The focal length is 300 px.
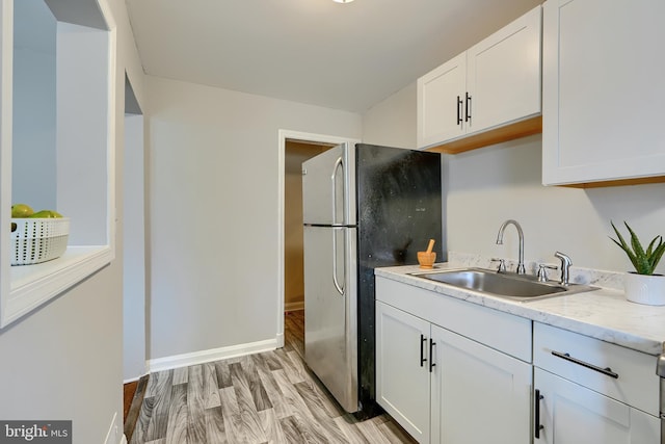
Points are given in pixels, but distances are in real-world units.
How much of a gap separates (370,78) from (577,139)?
1718 mm

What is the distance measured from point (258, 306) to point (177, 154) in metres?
1.53

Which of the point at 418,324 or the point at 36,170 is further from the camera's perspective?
the point at 36,170

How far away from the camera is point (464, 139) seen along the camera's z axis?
5.81 ft

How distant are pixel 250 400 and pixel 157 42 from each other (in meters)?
2.53

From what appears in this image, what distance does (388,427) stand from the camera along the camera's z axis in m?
1.79

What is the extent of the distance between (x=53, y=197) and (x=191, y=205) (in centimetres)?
89

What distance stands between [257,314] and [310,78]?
2.17m

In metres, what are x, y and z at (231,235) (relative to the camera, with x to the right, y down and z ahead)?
(-0.93, 0.12, 2.73)

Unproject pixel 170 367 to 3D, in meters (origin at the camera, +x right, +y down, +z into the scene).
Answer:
(-1.35, 1.22, 2.49)

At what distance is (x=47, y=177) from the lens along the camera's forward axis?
2029 millimetres

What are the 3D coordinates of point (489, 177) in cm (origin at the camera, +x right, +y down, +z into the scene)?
(102, -29, 193)

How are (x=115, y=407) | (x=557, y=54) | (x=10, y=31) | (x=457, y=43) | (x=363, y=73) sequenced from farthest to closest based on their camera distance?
1. (x=363, y=73)
2. (x=457, y=43)
3. (x=115, y=407)
4. (x=557, y=54)
5. (x=10, y=31)

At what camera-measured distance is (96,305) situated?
117 centimetres

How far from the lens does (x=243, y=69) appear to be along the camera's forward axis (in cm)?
236

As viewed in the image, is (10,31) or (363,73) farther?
(363,73)

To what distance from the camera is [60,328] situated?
34.2 inches

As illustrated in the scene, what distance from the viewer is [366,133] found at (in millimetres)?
3299

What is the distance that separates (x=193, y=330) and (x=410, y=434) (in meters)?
1.91

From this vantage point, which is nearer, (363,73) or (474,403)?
(474,403)

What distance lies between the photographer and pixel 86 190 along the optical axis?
1.26 meters

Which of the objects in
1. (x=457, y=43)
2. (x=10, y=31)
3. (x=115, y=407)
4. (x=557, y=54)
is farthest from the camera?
(x=457, y=43)

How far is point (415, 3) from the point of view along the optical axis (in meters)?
1.63
